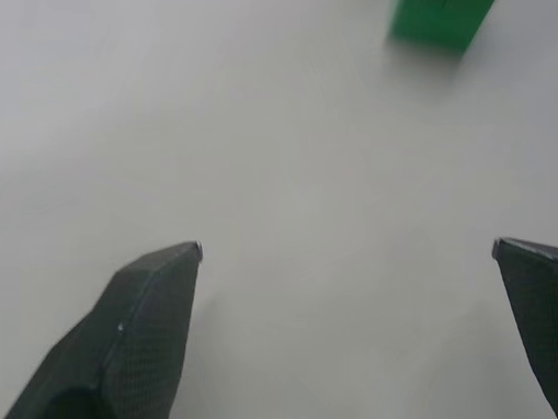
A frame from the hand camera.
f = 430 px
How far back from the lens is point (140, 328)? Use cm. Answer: 6.7 centimeters
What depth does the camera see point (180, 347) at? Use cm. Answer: 8.5 centimeters
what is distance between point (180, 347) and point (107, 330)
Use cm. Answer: 2.5 centimeters
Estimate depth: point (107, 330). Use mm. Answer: 63 millimeters
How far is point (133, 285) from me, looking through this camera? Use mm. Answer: 72 millimeters
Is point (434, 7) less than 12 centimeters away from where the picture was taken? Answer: no
